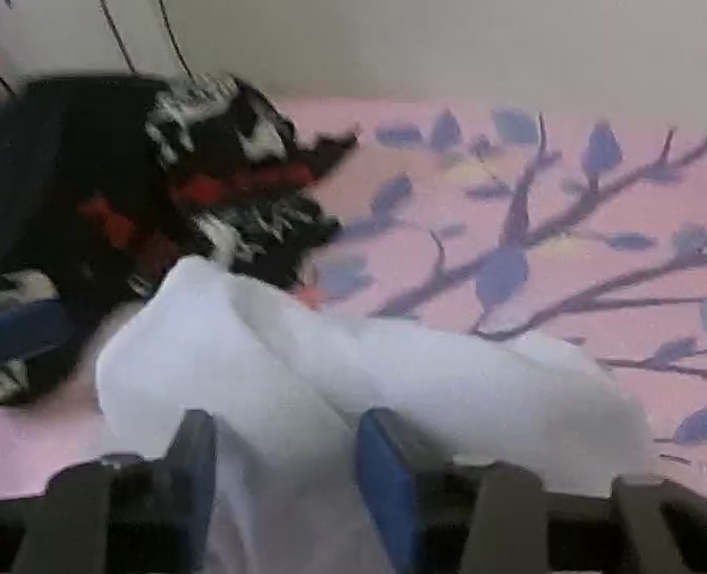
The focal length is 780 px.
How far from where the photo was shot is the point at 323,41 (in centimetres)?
61.7

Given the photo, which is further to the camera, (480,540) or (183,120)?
(183,120)

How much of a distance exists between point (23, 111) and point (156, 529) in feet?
1.516

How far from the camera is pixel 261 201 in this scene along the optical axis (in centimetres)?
48.2

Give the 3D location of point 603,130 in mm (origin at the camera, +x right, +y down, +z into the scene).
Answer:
(160, -97, 472)

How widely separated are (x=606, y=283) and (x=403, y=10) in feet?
0.908

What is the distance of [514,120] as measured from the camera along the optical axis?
52.2cm

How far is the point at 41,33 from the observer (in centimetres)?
68.5

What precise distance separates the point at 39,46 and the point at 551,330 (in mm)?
580

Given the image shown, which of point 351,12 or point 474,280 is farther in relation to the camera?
point 351,12

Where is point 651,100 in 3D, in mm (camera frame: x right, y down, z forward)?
(184, -111, 443)

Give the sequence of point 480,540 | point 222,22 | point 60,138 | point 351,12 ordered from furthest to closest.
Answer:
point 222,22 > point 351,12 > point 60,138 > point 480,540

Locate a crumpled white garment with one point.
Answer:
[349,371]

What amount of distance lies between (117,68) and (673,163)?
1.804 ft

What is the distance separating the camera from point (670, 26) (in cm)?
40.2

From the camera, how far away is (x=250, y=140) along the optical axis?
0.519 meters

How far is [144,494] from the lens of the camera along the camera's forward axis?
9.5cm

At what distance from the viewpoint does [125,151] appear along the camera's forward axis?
1.520ft
